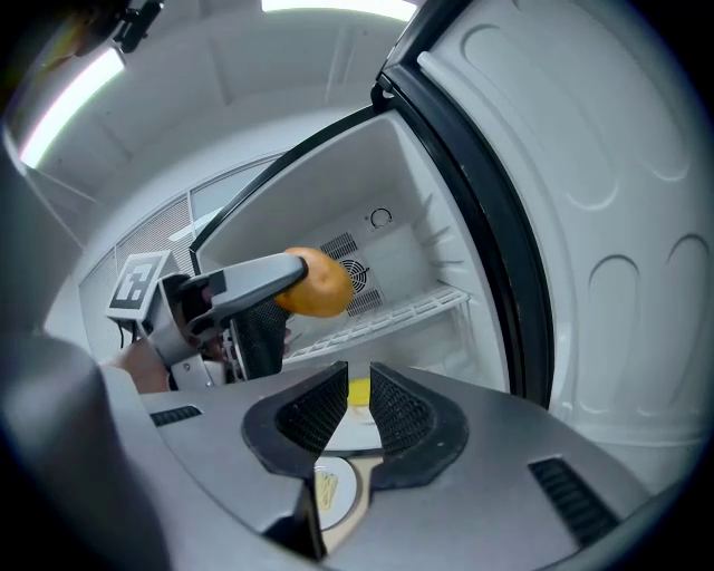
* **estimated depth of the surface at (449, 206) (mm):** 143
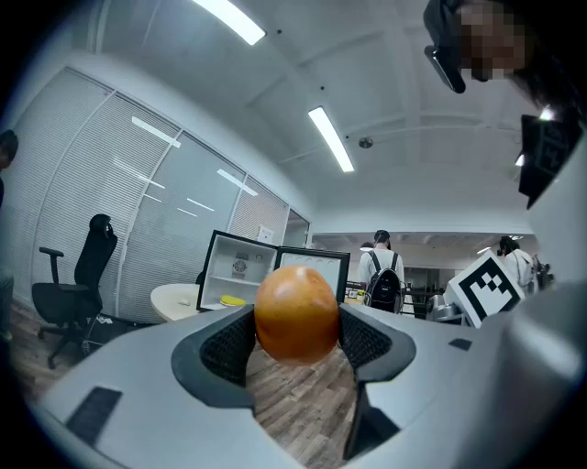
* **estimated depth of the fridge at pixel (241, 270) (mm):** 900
